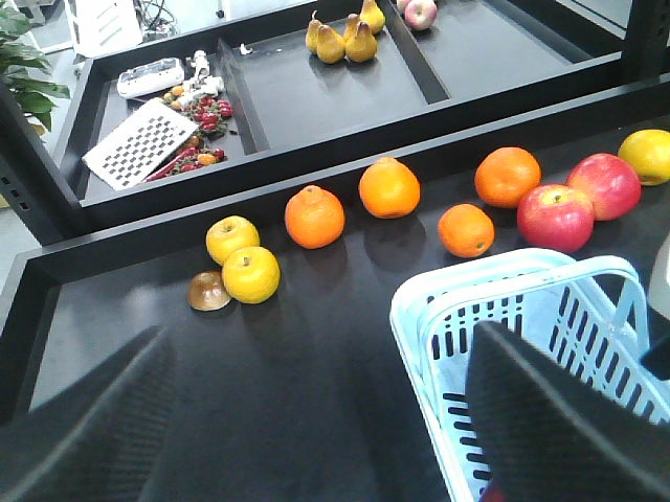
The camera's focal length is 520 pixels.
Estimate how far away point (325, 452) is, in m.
0.57
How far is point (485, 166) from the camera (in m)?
0.77
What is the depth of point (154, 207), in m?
0.91
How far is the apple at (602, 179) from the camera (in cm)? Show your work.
Real span ~ 8.9 cm
Edge pixels: (585, 158), (628, 211)
Span in pixels = sqrt((628 - 585)**2 + (211 - 158)**2) = 68 px
Distance = focal length * real span / span in pixels = 520 * 8.9 / 68 = 68.1 cm
